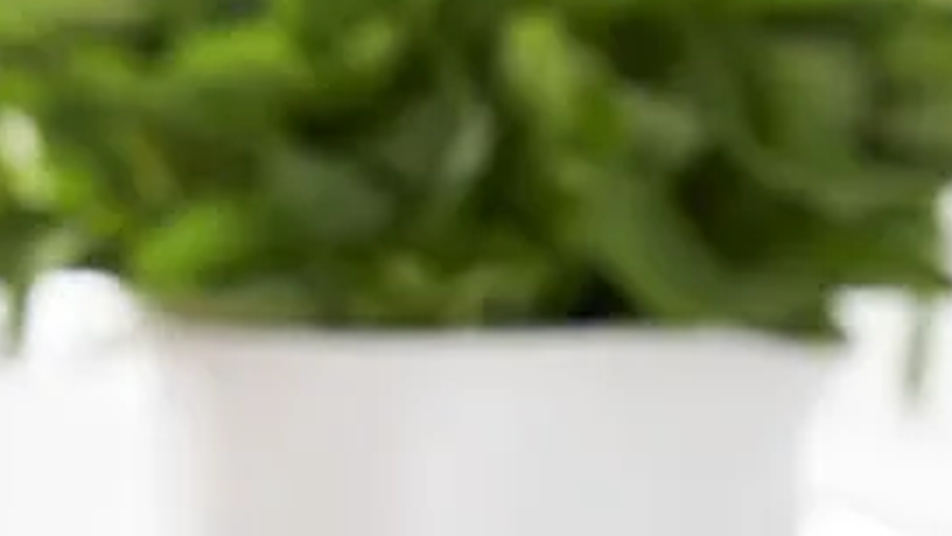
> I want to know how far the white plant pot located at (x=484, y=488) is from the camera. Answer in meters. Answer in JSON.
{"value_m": 1.60}
